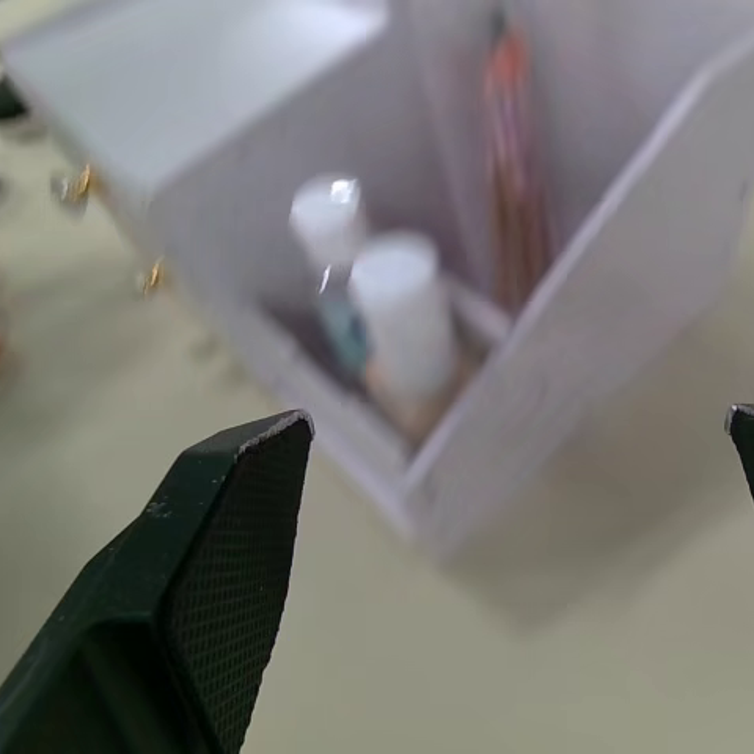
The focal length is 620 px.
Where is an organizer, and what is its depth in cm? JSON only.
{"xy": [192, 181], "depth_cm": 20.3}
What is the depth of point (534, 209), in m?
0.26
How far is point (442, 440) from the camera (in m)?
0.18
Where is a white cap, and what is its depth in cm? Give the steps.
Pixel: (329, 220)
Edge pixels: (292, 227), (363, 214)
Apparent span = √((363 − 292)² + (227 − 214)²) = 72 px
True span ≈ 2.3 cm
Depth = focal length × true span ÷ apparent span = 620 × 2.3 ÷ 72 = 19.8 cm
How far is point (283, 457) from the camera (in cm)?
8.8
